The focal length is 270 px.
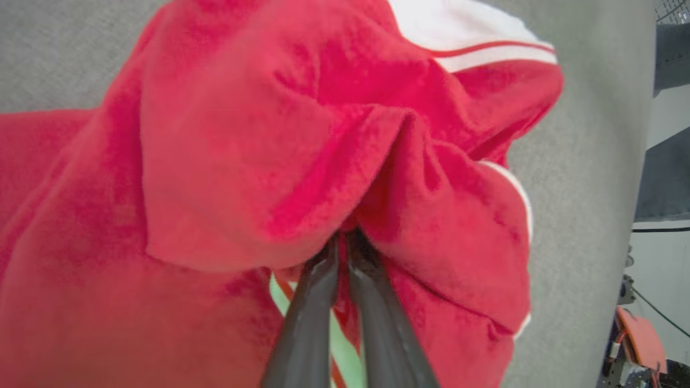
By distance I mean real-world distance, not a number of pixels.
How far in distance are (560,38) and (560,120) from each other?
63mm

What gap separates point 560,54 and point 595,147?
68mm

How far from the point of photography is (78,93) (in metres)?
0.120

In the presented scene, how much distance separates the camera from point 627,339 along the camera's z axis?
16.8cm

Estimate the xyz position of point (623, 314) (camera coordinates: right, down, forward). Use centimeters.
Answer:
(18.7, 8.7, 16.7)

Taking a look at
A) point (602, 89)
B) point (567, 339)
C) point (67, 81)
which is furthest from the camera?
point (602, 89)

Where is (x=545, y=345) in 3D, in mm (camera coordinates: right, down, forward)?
(112, 89, 143)

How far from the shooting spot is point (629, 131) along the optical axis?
18.9 centimetres

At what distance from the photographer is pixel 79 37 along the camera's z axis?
125 millimetres

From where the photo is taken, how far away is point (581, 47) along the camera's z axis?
0.606 ft

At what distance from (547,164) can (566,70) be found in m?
0.073

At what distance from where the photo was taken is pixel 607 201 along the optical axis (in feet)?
0.560

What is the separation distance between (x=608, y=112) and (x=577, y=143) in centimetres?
4.8

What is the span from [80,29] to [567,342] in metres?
0.313

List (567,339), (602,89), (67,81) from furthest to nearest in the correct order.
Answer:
1. (602,89)
2. (567,339)
3. (67,81)

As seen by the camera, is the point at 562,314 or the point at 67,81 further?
the point at 562,314

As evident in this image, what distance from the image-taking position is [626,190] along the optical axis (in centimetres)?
17.8

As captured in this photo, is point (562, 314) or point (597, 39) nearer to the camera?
point (562, 314)

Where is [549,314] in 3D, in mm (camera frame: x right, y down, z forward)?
(116, 73, 146)

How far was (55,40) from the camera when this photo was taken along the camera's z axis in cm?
12.2

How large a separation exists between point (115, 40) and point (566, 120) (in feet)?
0.862

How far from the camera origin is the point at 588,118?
0.574ft

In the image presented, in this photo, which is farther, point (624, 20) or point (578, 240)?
point (624, 20)
